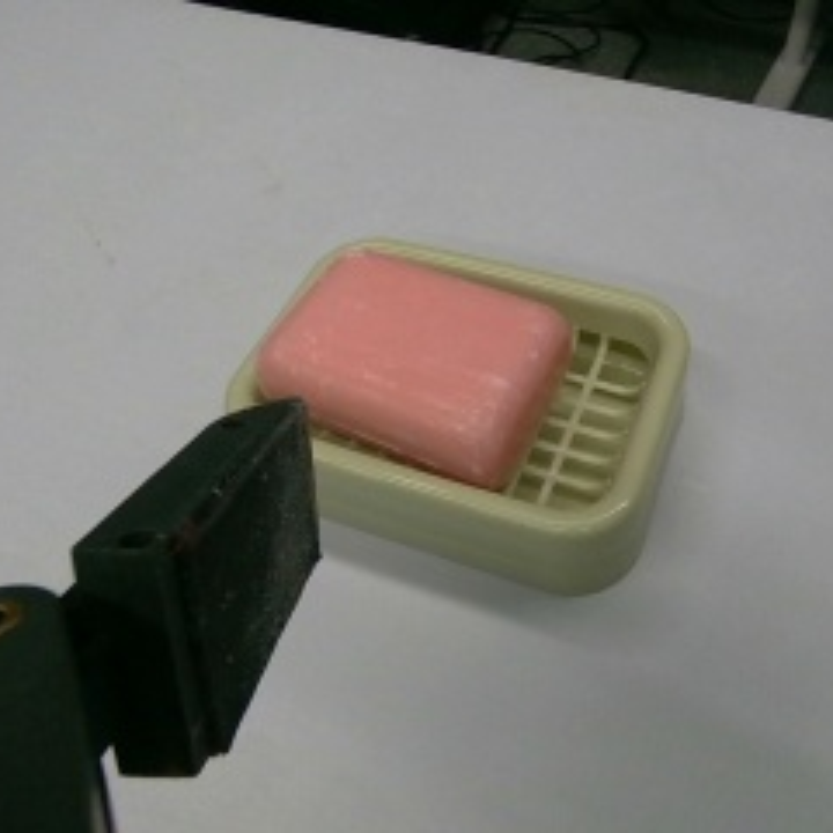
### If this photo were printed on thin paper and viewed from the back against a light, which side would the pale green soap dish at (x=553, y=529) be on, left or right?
left

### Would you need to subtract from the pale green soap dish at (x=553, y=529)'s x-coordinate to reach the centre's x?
yes

